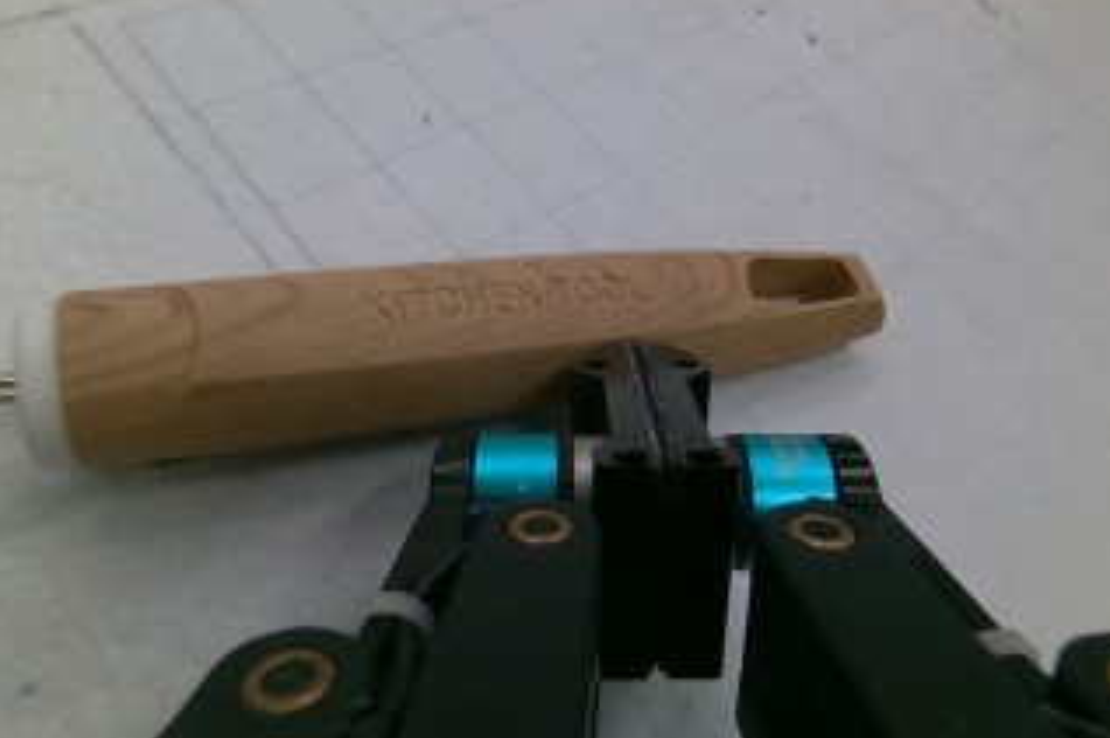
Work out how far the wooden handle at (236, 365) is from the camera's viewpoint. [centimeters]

Roughly 9 centimeters.

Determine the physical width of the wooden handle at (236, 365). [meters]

Roughly 0.02 meters.

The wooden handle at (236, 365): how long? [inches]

Roughly 5 inches.

